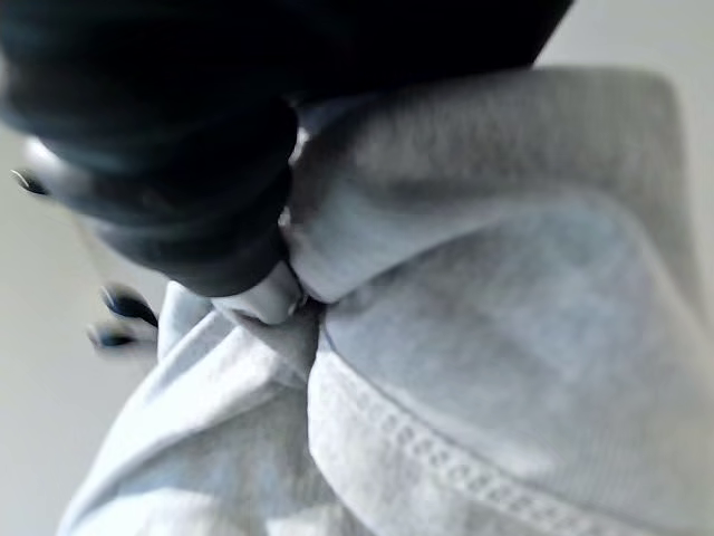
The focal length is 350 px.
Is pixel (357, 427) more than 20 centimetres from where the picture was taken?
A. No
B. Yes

A. No

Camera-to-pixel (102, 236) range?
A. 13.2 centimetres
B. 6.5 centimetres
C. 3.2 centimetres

B. 6.5 centimetres

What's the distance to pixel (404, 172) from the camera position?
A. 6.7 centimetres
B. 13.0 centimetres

A. 6.7 centimetres

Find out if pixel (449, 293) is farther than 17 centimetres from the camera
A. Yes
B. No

B. No

